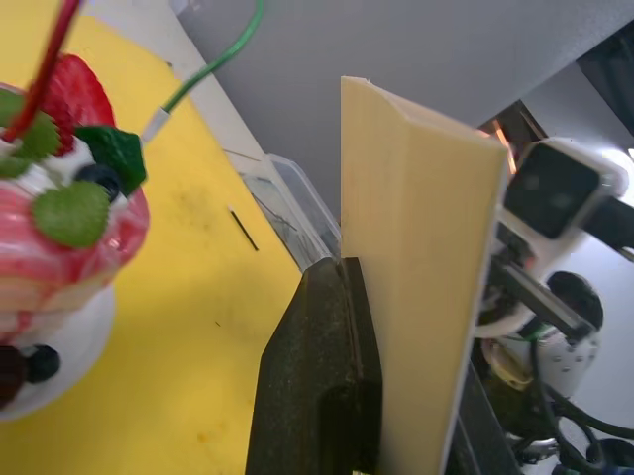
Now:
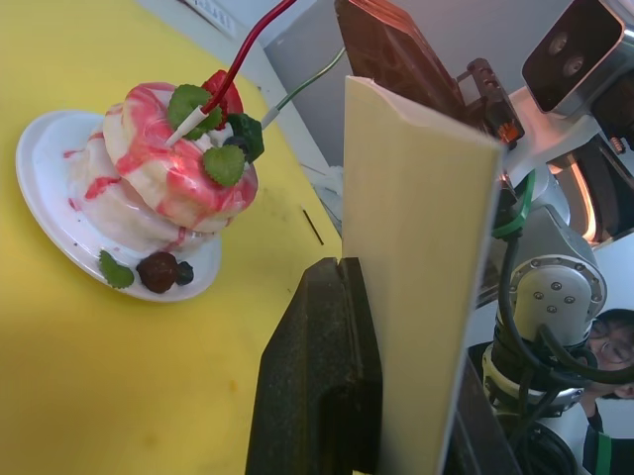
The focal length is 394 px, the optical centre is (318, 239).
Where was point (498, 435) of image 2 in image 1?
on the gripper
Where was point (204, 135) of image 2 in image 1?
[33, 167]
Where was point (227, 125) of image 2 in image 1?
[78, 145]
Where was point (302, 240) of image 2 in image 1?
[232, 252]
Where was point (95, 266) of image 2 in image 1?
out of view
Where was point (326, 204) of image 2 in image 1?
[259, 197]
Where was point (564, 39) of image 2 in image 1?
moved
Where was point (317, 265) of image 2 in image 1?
on the gripper
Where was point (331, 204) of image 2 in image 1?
[265, 197]
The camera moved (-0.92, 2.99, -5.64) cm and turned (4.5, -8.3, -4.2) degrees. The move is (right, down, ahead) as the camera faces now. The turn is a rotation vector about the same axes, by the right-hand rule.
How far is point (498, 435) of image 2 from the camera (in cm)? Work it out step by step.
Same point in image 1: it moves with the camera, so can't triangulate
Depth by eye ≈ 5.5 cm
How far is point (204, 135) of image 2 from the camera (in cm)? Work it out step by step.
Same point in image 1: (33, 167)
Lens distortion: small
With the camera's turn undone = (33, 167) rotated by (-4.5, 8.3, 4.2) degrees = (119, 187)
Disparity in x = 119 - 204 = -85 px
Pixels from centre = 119 - 318 = -199 px
Depth = (focal length × move right - pixels from centre × move ahead) / disparity = (394 × (-0.92) - (-199) × (-5.64)) / (-85) = (-362.48 - 1122.36) / (-85) = -1484.84 / (-85) = 17.5 cm
